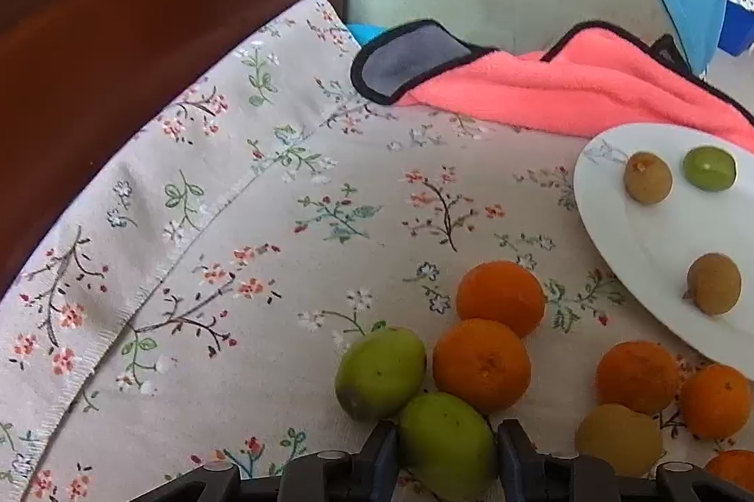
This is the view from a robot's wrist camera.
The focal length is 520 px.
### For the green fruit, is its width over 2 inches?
no

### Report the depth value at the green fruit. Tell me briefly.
About 5.7 inches.

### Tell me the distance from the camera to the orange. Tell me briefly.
Depth: 6.7 inches.

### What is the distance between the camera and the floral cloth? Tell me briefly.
Roughly 8.4 inches from the viewpoint.

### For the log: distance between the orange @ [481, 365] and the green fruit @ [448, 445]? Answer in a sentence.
The distance is about 1.4 inches.

